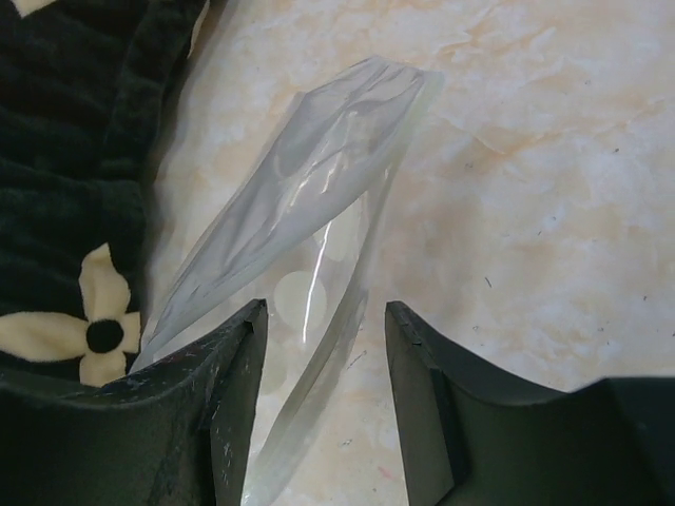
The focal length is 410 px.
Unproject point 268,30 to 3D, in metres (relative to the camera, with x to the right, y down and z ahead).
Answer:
(-0.067, -0.222, 0.401)

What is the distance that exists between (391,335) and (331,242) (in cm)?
18.5

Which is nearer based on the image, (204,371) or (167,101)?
(204,371)

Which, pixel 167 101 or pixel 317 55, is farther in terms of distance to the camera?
pixel 167 101

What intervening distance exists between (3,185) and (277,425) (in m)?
0.276

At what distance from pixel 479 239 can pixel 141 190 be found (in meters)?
0.341

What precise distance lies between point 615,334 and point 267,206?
0.756ft

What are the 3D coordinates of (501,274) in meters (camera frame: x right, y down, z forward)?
(0.105, 0.011, 0.263)

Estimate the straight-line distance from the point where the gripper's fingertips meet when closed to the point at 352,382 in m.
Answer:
0.156

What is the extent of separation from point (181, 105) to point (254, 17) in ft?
0.383

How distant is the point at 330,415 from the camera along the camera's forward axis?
29.0cm

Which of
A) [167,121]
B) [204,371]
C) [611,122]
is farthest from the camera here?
[167,121]

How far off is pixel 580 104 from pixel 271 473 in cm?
33.1

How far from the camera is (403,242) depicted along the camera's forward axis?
29.5 cm

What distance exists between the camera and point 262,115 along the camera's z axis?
1.245 ft

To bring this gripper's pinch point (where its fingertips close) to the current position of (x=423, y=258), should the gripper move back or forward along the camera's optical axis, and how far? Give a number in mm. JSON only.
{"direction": "forward", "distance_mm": 138}

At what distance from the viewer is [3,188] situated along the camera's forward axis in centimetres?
31.0

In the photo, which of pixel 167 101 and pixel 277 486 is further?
pixel 167 101

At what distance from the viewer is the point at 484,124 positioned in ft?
0.947

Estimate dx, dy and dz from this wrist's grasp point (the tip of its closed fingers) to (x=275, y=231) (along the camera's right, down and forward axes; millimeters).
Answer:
(-39, -38, 138)

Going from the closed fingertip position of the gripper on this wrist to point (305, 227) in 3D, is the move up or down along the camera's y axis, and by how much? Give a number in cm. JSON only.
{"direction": "up", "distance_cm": 4.0}

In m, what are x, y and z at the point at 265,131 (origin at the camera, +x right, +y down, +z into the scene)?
(-0.065, -0.114, 0.374)

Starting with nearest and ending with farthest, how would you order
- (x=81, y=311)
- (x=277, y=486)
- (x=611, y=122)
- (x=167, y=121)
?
(x=611, y=122)
(x=277, y=486)
(x=81, y=311)
(x=167, y=121)

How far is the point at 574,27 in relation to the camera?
0.277 m

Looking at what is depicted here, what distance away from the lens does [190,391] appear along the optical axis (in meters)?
0.076

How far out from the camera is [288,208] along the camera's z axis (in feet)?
0.941

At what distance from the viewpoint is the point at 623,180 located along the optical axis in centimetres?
24.5
